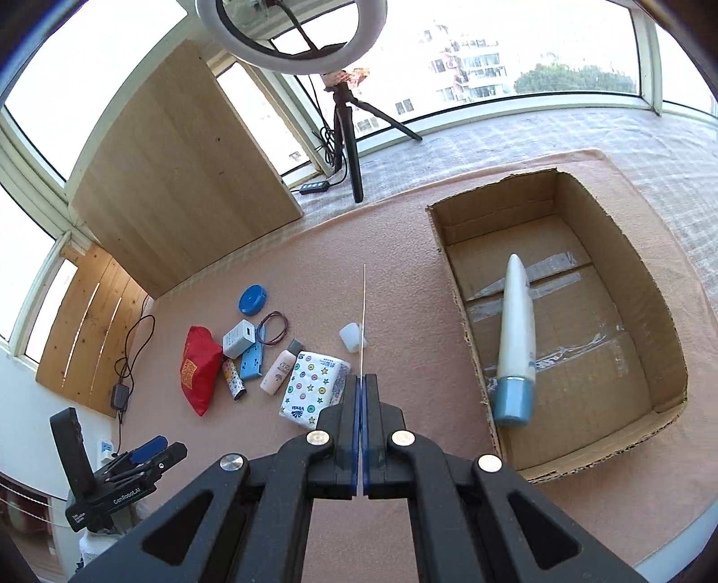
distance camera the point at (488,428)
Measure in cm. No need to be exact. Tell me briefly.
The point at (488,428) sits 20 cm from the camera.
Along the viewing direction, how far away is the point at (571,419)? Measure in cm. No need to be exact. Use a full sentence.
The distance from the camera to the point at (571,419) comes out to 16 cm.
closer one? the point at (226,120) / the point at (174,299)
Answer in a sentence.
Of the point at (226,120) and the point at (174,299), the lower depth value goes to the point at (226,120).
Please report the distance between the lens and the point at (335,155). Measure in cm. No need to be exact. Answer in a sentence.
The z-distance from the camera to the point at (335,155) is 45 cm.
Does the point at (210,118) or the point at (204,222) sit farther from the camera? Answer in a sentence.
Out of the point at (210,118) and the point at (204,222), the one further from the camera is the point at (204,222).
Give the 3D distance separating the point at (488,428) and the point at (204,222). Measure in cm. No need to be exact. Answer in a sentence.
The straight-line distance between the point at (488,428) and the point at (204,222) is 57 cm.
